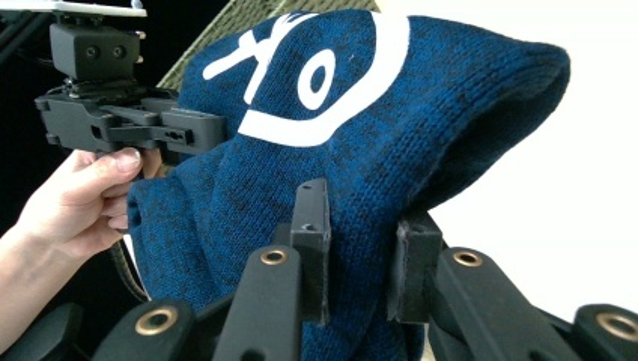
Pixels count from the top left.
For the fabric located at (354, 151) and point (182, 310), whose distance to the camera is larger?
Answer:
the fabric located at (354, 151)
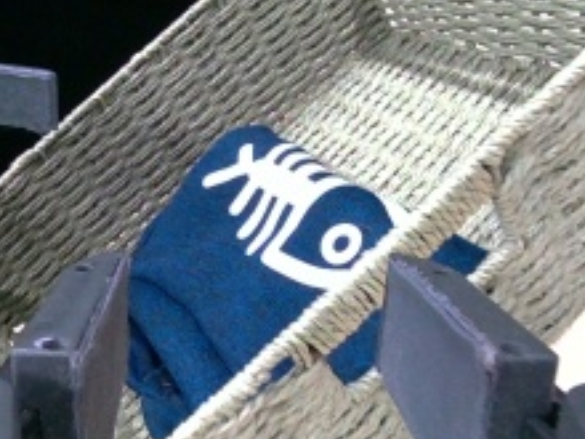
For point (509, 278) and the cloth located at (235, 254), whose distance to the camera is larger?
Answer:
the cloth located at (235, 254)
